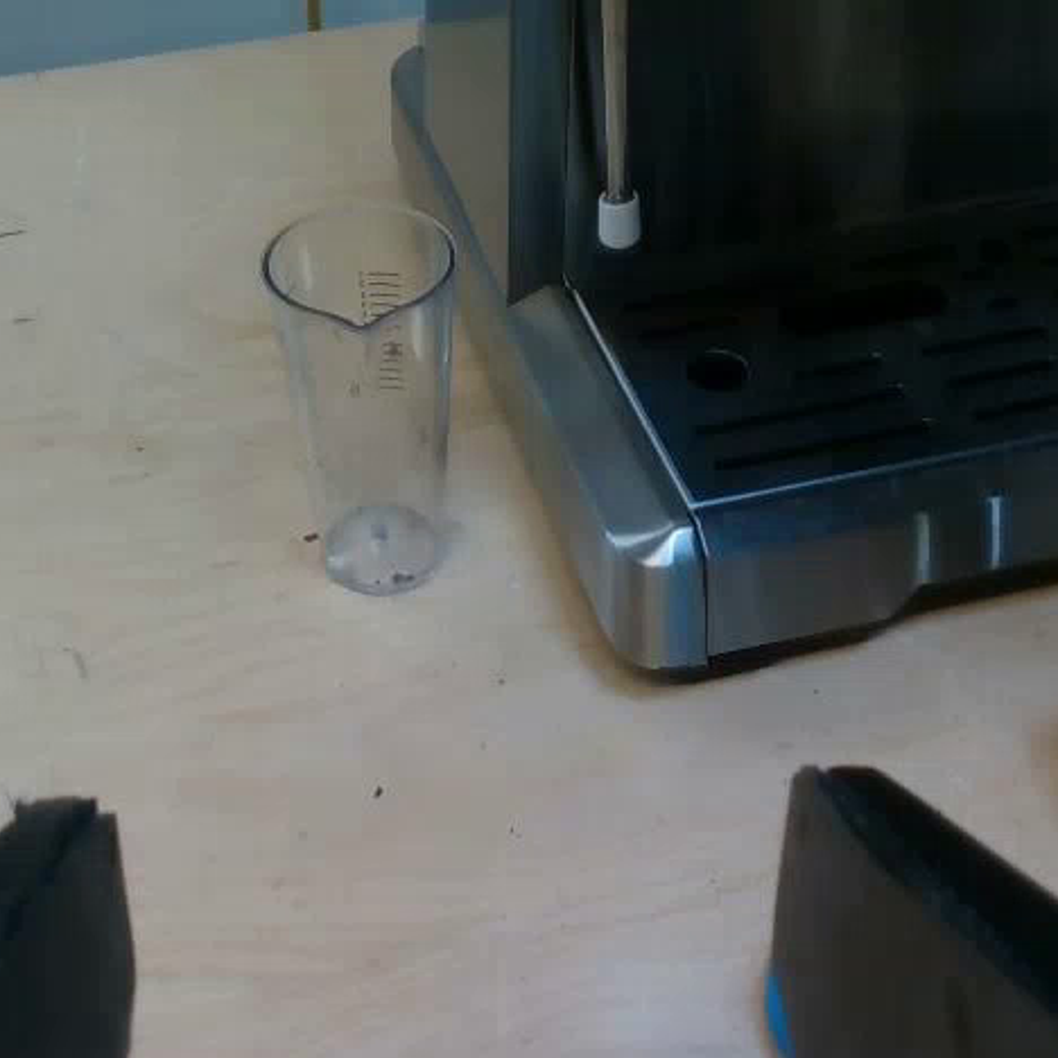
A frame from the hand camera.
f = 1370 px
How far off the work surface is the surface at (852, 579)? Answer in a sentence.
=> It's 0.034 m up.
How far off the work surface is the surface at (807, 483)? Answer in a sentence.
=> It's 0.056 m up.
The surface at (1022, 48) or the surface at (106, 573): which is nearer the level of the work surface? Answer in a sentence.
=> The surface at (106, 573) is lower.
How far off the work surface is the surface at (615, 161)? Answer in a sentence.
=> It's 0.108 m up.
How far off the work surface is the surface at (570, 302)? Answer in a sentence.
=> Its height is 0.056 m.
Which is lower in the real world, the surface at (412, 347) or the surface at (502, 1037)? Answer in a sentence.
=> The surface at (502, 1037) is lower.
